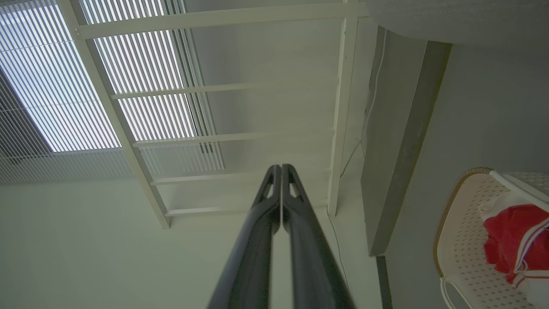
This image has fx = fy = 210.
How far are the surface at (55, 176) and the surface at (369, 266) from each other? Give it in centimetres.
Around 182.1 centimetres.
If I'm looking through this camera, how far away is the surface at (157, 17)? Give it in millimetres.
The surface at (157, 17) sits about 632 millimetres away.
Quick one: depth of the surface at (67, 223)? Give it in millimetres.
Depth: 1092 millimetres.
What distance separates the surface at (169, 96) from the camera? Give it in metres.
Around 0.811 metres.
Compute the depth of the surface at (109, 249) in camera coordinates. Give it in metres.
I'd say 1.039 metres.
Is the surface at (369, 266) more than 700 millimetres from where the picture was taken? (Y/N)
Y.
